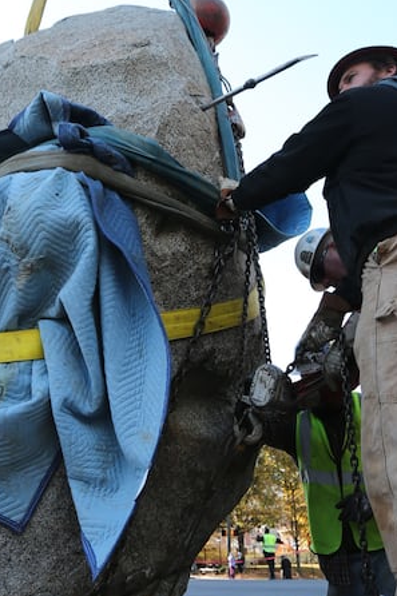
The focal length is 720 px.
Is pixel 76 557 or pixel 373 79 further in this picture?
pixel 373 79

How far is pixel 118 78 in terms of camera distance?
2.89m

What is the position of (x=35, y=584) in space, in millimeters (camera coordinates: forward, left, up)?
(2220, 498, -869)

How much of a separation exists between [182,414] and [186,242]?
64 centimetres

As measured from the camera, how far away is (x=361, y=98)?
95.1 inches

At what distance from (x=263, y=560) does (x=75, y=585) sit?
29251mm

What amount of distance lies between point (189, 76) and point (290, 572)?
21.6 meters

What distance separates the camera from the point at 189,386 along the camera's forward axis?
106 inches

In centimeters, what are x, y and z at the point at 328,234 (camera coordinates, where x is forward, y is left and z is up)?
(325, -58, 29)

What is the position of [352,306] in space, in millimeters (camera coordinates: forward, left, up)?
(2924, -619, -31)

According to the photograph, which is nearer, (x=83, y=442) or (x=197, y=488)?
(x=83, y=442)

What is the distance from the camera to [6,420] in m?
2.20

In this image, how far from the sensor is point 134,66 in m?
2.92

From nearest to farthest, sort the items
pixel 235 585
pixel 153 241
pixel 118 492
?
pixel 118 492 < pixel 153 241 < pixel 235 585

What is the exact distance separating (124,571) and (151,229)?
1.19m

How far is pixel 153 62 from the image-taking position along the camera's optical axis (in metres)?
2.94

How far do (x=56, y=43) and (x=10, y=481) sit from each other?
191 centimetres

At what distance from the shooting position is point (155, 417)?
217 cm

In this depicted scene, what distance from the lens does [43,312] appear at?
2366 millimetres

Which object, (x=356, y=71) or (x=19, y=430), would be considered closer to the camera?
(x=19, y=430)

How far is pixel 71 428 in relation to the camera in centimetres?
220

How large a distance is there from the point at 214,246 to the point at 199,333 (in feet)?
1.22

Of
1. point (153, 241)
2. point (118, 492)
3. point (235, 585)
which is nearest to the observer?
point (118, 492)
